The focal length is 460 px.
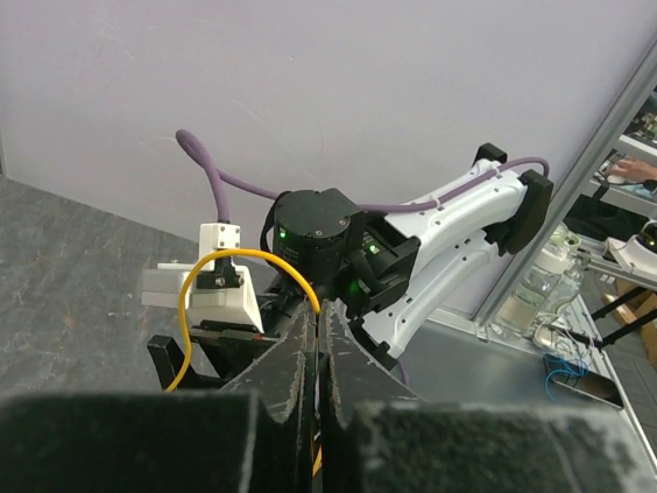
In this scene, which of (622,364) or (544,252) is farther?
(622,364)

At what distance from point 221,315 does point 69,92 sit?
2.348ft

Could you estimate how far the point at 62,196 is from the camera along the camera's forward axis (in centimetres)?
88.8

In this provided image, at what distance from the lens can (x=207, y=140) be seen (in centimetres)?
81.1

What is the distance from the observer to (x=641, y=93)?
2.161ft

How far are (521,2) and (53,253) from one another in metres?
0.81

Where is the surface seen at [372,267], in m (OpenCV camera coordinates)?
(0.038, 0.018, 0.399)

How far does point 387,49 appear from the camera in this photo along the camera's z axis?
0.69 meters

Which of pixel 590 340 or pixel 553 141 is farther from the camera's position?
pixel 590 340

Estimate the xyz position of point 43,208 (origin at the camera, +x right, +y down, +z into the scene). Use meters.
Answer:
(-0.520, -0.070, 0.823)

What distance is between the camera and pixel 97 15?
0.73m

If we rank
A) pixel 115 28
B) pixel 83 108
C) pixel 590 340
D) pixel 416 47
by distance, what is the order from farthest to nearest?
pixel 590 340 → pixel 83 108 → pixel 115 28 → pixel 416 47

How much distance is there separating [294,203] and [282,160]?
0.49 meters

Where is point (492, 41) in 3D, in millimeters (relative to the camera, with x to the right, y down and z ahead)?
(237, -297, 665)

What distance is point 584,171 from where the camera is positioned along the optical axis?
726 mm

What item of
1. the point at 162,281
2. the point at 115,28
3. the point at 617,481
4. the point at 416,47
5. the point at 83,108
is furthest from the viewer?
the point at 83,108

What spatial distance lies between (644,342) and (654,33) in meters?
2.50

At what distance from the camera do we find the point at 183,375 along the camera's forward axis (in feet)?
1.08

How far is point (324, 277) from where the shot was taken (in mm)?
359

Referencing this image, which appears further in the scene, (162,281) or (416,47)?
(416,47)

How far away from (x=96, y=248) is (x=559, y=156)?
78.7 cm

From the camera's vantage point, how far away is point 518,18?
2.116 feet

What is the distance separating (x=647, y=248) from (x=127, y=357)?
1.35 meters
